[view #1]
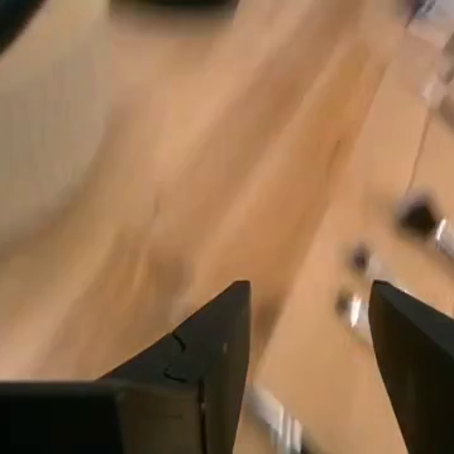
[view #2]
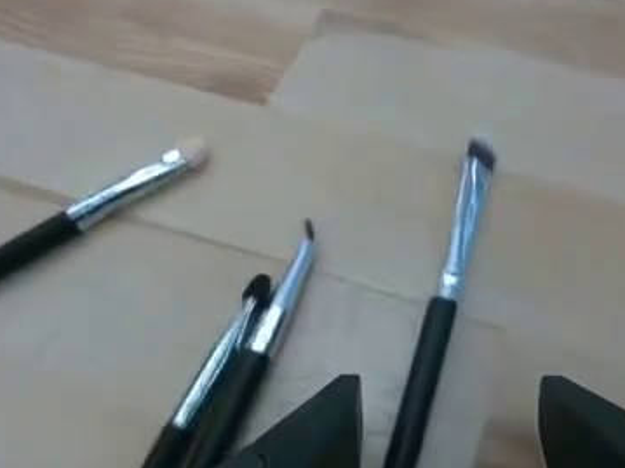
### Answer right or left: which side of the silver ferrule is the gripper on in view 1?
left

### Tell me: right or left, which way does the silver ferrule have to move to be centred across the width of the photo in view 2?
left

